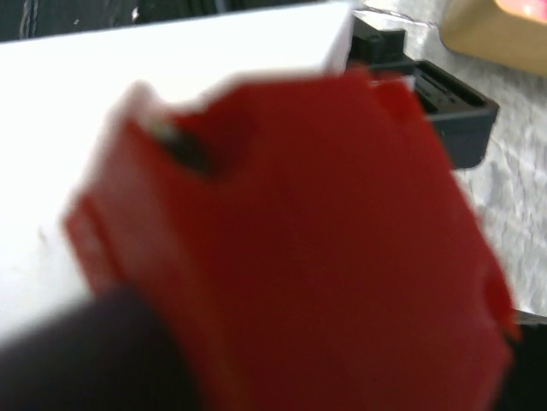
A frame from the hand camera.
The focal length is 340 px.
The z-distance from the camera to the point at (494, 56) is 19 cm.
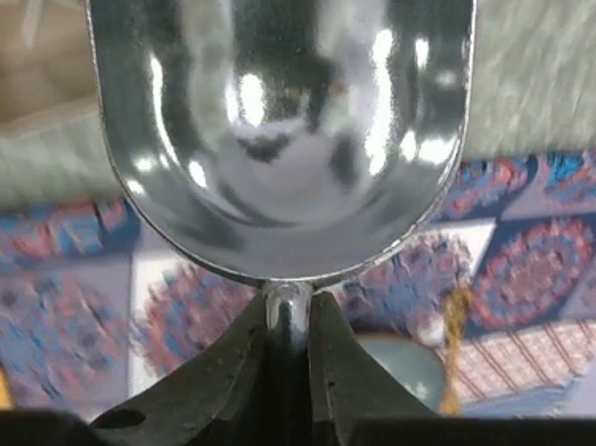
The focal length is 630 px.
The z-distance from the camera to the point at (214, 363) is 9 cm.
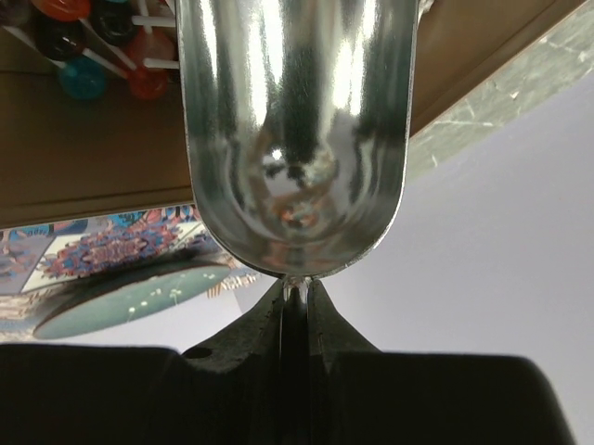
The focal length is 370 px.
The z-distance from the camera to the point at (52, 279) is 31 cm.
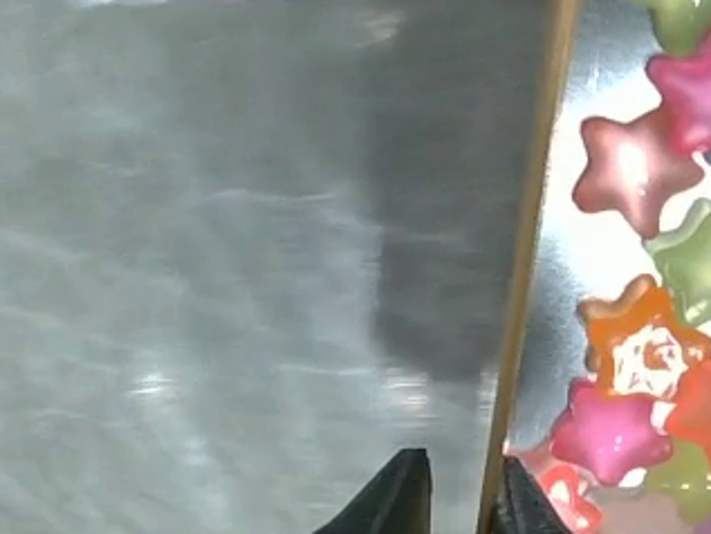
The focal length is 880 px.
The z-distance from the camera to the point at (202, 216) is 16 cm.
